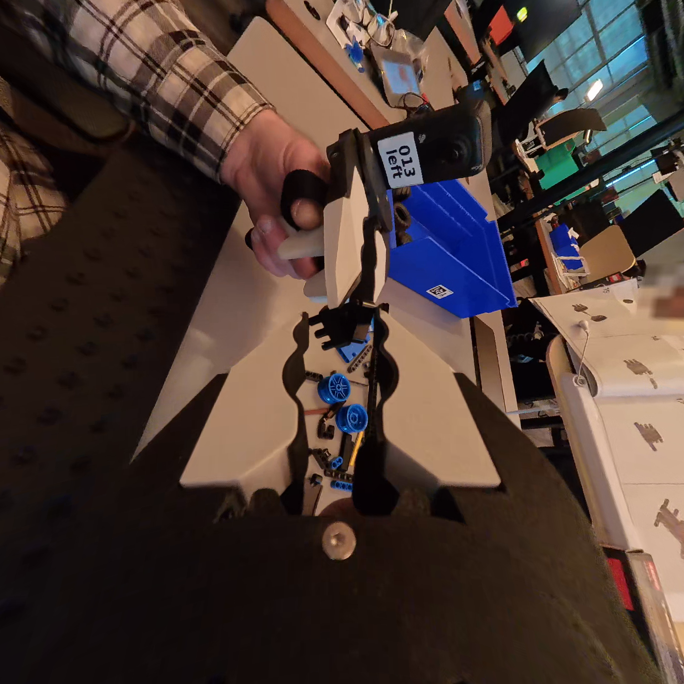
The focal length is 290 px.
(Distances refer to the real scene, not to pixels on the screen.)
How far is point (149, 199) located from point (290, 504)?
0.288m

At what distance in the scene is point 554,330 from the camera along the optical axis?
1.758 m

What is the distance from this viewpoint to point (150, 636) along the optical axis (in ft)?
0.129

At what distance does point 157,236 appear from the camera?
0.769 feet

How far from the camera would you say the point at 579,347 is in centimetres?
35.8

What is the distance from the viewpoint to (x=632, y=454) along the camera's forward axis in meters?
0.314

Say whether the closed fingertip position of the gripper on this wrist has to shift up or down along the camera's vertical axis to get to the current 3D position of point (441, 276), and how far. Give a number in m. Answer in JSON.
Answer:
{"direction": "up", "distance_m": 0.090}

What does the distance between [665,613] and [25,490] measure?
0.448 metres

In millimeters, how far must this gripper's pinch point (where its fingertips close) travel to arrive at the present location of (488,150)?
173

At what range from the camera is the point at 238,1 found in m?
1.698

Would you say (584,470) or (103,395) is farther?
(584,470)

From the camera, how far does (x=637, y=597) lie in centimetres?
20.6

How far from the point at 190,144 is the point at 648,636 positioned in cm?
50.2

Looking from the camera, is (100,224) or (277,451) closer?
(277,451)

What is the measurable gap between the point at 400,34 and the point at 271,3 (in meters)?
0.400

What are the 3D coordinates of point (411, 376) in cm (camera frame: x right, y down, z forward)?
(2.2, 1.1, 9.2)

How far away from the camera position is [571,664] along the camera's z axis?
1.48 inches

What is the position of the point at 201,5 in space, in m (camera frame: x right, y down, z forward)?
(-0.730, -1.754, 1.495)

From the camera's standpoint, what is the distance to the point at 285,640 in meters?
0.039

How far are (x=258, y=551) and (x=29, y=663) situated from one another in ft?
0.658

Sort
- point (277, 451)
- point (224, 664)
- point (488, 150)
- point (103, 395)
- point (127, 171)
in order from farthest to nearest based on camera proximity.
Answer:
1. point (127, 171)
2. point (488, 150)
3. point (103, 395)
4. point (277, 451)
5. point (224, 664)

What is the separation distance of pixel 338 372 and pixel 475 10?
20.165ft

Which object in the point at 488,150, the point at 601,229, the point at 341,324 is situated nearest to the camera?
the point at 341,324

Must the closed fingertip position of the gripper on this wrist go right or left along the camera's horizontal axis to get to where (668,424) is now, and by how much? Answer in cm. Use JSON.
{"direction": "right", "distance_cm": 36.4}

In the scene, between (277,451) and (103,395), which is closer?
(277,451)

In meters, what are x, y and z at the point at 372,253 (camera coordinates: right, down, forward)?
(0.021, -0.062, 0.200)

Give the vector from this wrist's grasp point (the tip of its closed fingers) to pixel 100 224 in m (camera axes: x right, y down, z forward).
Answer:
(-0.177, -0.072, 0.058)
